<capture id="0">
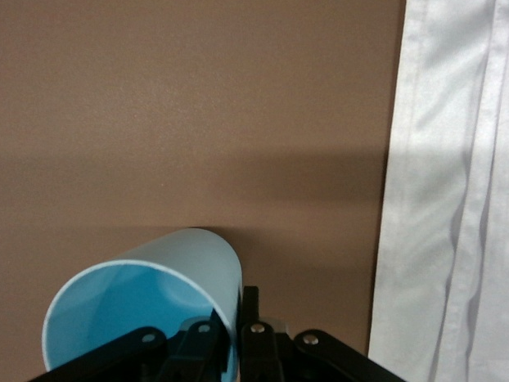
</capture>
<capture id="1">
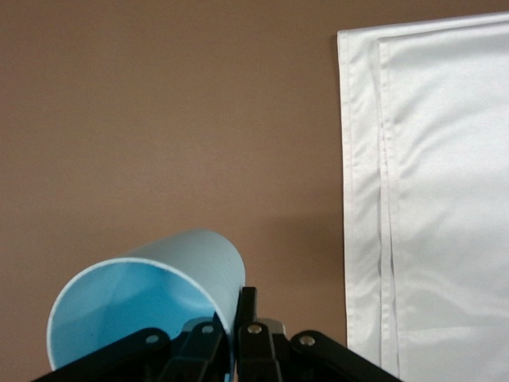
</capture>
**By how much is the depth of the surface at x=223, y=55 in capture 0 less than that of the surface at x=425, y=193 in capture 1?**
19.9 centimeters

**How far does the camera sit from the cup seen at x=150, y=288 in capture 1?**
19.1 centimeters

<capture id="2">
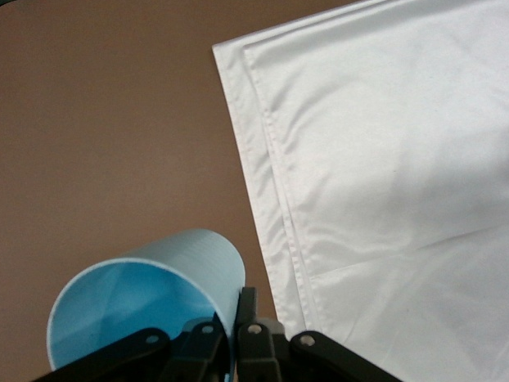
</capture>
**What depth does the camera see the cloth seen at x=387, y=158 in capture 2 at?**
45.9 centimeters

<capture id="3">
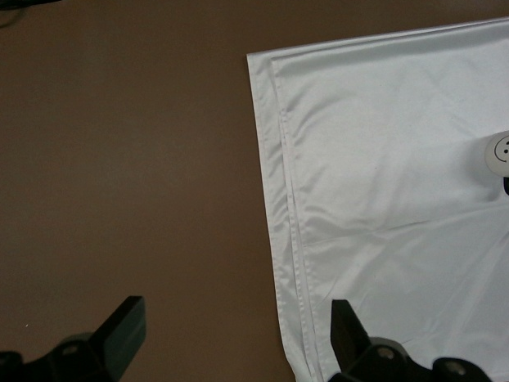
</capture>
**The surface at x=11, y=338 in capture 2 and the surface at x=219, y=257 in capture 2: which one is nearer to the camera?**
The surface at x=219, y=257 in capture 2

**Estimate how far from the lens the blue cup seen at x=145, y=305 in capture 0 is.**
18.4 centimeters

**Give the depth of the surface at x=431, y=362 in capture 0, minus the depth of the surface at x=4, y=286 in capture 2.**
-34.7 centimeters

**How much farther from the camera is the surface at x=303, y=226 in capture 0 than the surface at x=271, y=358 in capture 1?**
9.7 centimeters

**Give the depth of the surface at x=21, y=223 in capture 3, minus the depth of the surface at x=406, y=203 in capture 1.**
25.2 centimeters

